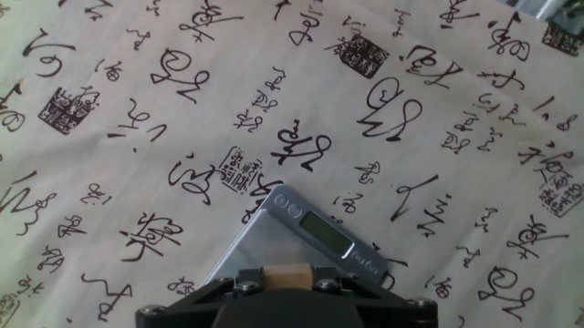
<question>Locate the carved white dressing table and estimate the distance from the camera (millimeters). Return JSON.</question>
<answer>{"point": null, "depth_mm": null}</answer>
<question>I'd like the distance from the camera to pixel <241, 222>. (Unit: millimeters) Return JSON.</question>
<answer>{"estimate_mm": 318}</answer>
<question>Point to a beige cloth. Return JSON.</question>
<answer>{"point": [137, 108]}</answer>
<question>How much is the distance from the scale near <301, 239> to pixel <19, 82> (millimeters)? Return JSON.</question>
<answer>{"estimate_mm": 245}</answer>
